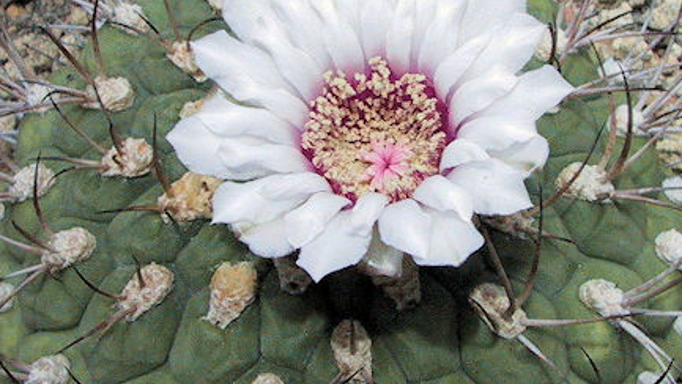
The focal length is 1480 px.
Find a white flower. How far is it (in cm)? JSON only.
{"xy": [370, 107], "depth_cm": 19.0}
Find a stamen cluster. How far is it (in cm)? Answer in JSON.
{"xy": [375, 131], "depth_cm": 19.0}
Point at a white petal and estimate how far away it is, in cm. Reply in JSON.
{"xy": [270, 32], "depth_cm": 17.9}
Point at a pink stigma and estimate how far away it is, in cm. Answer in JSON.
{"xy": [386, 162], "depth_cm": 18.4}
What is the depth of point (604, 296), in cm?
19.5
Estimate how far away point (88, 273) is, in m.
0.20
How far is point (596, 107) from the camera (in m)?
0.21
